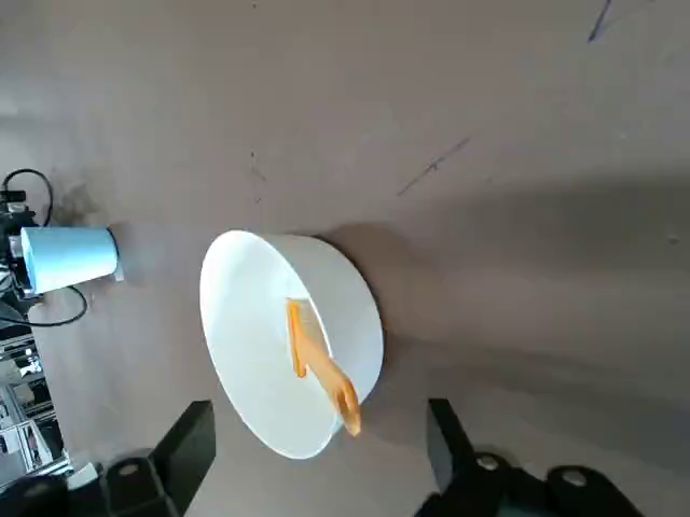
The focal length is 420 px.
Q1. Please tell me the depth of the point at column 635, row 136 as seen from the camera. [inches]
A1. 4.8

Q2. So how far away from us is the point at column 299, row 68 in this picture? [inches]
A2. 8.5

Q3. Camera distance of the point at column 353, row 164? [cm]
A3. 20.4

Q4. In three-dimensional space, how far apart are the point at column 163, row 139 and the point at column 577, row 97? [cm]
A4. 31.8

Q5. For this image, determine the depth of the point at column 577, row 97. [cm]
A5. 13.1

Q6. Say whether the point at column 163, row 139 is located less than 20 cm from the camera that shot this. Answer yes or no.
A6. no

